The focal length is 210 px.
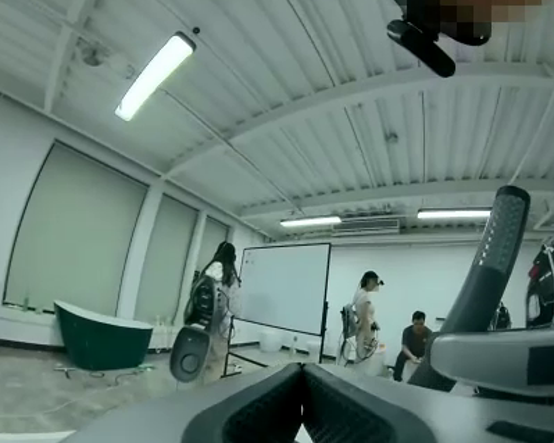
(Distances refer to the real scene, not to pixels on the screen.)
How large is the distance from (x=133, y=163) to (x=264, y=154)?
3116mm

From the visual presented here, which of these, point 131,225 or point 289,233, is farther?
point 289,233

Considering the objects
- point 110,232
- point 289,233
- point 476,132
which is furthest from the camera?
point 289,233

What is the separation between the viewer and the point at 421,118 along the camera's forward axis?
301.2cm

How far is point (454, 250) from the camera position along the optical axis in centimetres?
462.6

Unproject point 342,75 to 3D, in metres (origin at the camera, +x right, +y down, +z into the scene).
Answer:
(0.878, -2.162, 2.765)

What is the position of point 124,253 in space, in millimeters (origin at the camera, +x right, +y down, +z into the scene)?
(-3465, 586, 4242)

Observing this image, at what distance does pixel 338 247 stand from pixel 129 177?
594.1cm

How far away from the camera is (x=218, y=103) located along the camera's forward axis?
3.474 m

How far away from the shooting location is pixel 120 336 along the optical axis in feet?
8.606

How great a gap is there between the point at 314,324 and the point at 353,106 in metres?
3.469

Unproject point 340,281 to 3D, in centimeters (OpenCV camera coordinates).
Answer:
(189.0, 174.4, 582.2)

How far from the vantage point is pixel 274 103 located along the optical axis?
3406 millimetres

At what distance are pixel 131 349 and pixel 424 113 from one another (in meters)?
6.155

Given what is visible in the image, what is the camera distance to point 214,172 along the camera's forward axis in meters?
5.026

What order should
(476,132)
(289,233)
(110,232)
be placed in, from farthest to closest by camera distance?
(289,233)
(110,232)
(476,132)

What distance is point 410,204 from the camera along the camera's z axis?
479.5cm

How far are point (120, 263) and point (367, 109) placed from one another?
5.714 metres

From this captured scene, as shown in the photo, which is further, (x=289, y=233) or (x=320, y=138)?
(x=289, y=233)

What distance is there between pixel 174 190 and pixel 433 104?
5.829 metres

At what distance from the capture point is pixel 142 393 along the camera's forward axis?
2042 mm

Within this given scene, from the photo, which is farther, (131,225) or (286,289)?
(131,225)

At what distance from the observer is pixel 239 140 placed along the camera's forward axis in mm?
3870
